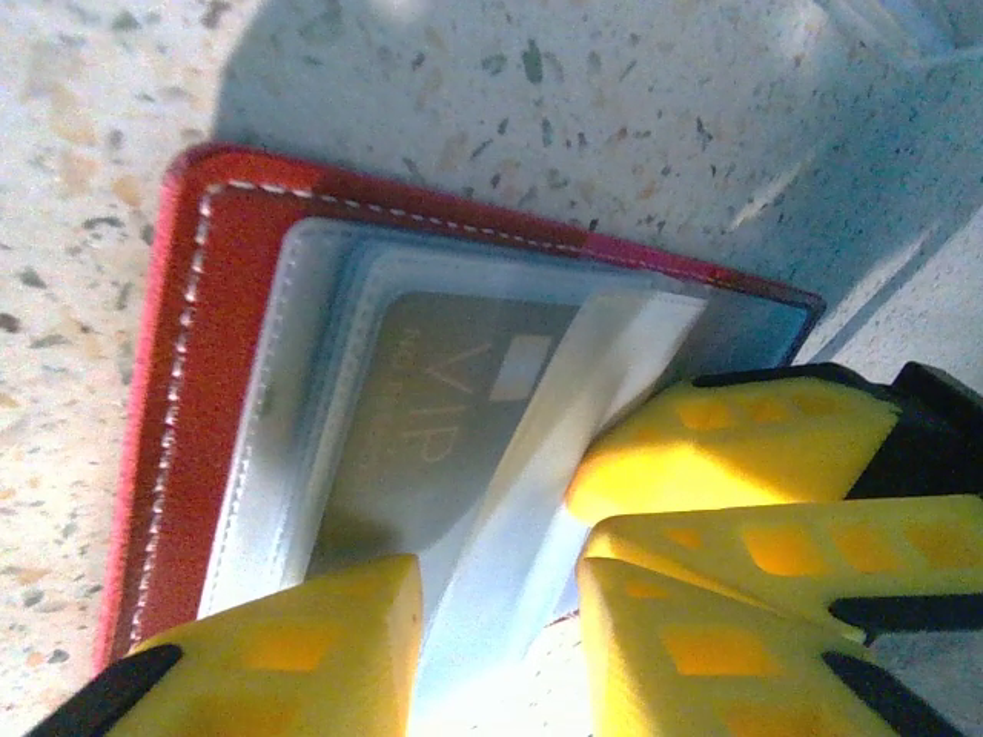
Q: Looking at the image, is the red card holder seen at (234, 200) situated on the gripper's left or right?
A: left
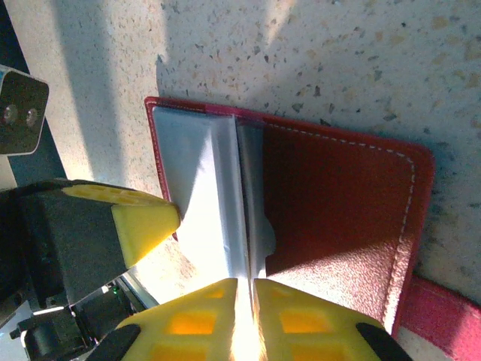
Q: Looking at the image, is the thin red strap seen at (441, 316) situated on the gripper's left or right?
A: right
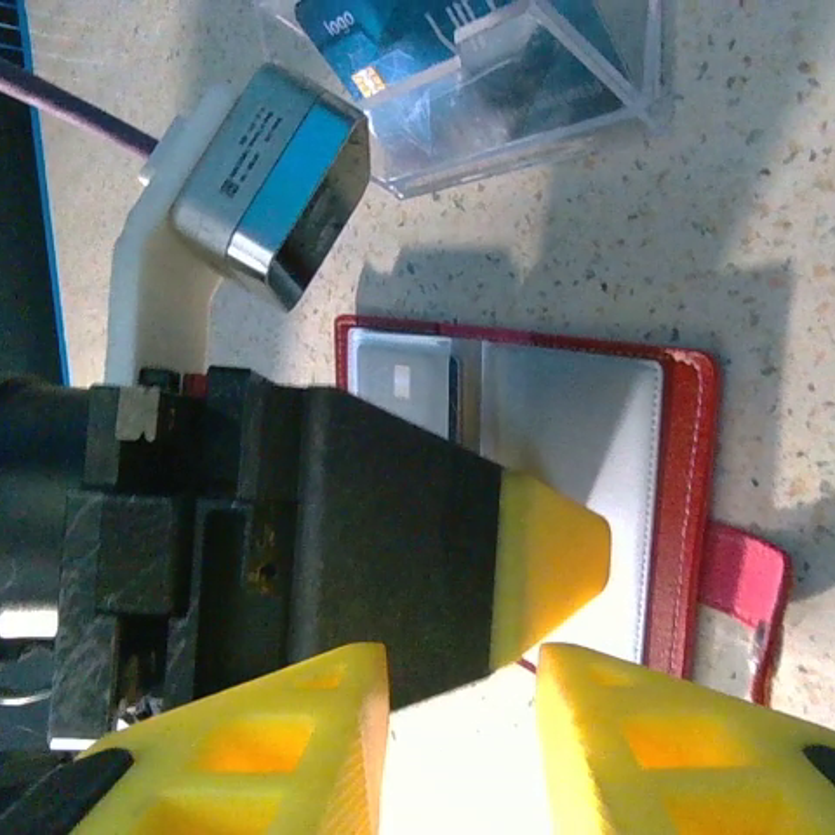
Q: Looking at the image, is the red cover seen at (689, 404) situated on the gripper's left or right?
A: right
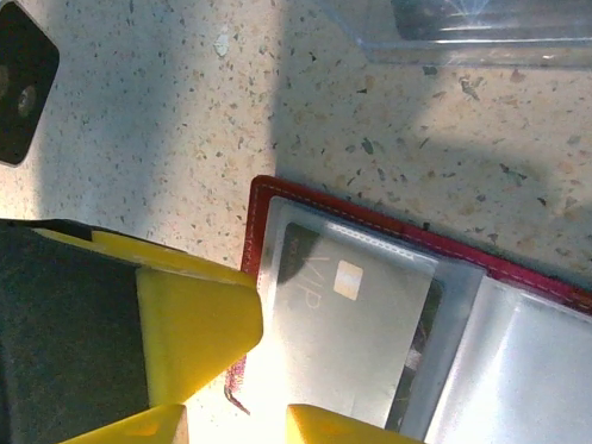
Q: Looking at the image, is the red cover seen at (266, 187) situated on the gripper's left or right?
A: right
